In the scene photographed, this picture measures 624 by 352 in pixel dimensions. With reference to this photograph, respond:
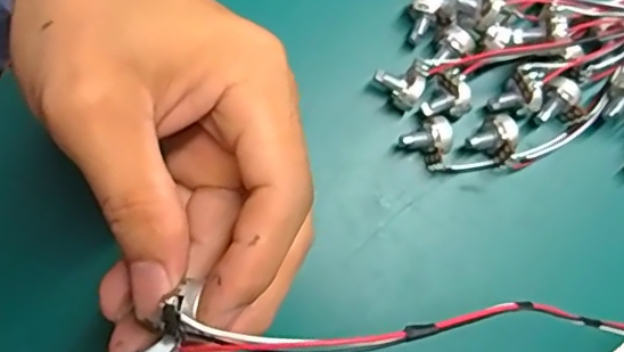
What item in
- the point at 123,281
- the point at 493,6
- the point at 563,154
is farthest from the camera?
the point at 563,154

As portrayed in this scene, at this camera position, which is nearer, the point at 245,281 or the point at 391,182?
the point at 245,281

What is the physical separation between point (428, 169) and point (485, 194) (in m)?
0.03

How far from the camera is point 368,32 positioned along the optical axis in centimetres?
30.5

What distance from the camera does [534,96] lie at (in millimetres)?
284

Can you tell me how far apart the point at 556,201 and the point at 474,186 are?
0.04 metres

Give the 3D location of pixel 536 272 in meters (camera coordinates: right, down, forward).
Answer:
(0.095, 0.041, 0.286)

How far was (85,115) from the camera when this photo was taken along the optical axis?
171 millimetres

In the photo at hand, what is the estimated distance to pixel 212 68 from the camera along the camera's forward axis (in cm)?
17.7

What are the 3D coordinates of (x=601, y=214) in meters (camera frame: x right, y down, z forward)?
(0.127, 0.017, 0.296)

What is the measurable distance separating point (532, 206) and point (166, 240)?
0.18m

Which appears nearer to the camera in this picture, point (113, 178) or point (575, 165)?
point (113, 178)

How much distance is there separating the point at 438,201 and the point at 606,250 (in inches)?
2.98

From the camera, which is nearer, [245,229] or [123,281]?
[245,229]

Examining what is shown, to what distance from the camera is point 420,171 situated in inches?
11.58

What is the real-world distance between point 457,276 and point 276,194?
13.7 cm

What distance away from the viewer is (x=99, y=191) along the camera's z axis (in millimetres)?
177

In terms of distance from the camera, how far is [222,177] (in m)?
0.20

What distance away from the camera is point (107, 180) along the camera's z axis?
6.88 inches

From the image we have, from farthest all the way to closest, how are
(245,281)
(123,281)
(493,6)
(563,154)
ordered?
(563,154), (493,6), (123,281), (245,281)

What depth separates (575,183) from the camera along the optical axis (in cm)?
29.9

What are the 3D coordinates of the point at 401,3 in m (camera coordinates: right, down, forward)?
(0.040, -0.077, 0.306)

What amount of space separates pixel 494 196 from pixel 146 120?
170mm
